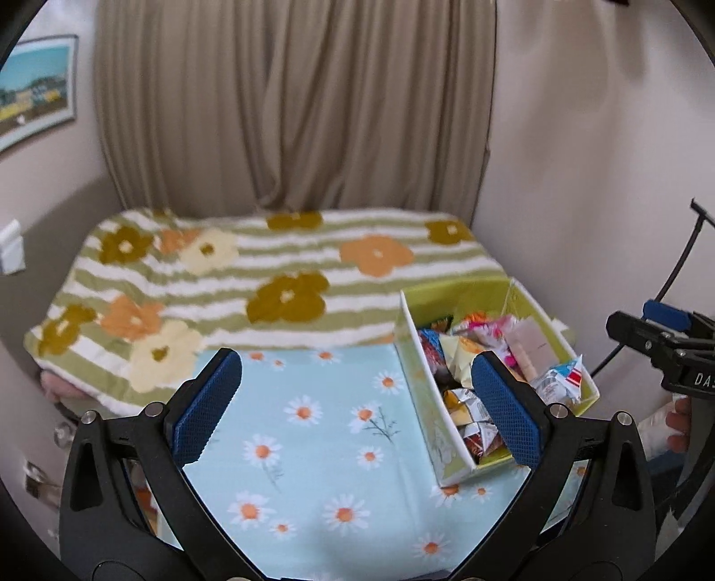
- measured distance the surface at (302, 139) to the surface at (548, 322) (mm): 1285
- distance from camera to the surface at (420, 102) (mm): 1200
- camera proximity the surface at (298, 274) vs the surface at (188, 320): surface at (188, 320)
- camera range to the surface at (548, 322) (mm): 398
- depth to the surface at (277, 225) (mm): 1244
- range the surface at (298, 274) to the surface at (188, 320) (mm): 435
